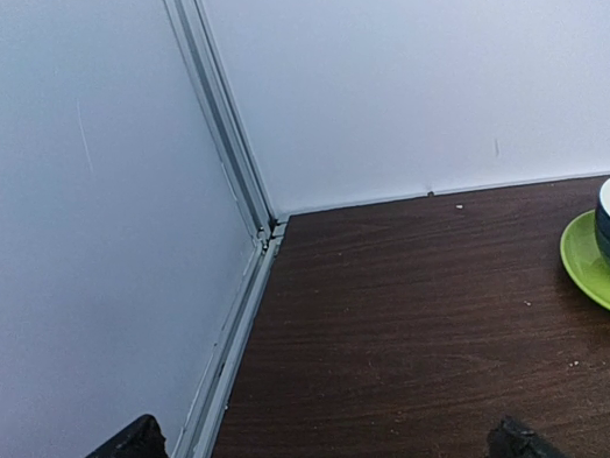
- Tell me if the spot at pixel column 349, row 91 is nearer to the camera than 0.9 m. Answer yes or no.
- Yes.
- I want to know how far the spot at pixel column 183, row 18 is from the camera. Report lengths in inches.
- Around 14.9 in.
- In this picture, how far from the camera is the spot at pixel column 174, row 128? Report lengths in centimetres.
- Around 35.7 cm.
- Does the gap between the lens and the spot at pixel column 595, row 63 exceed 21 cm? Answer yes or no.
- Yes.
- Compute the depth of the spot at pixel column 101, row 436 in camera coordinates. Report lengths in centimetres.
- Around 19.9 cm.
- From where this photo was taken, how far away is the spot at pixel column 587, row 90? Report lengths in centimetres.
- Around 36.3 cm.
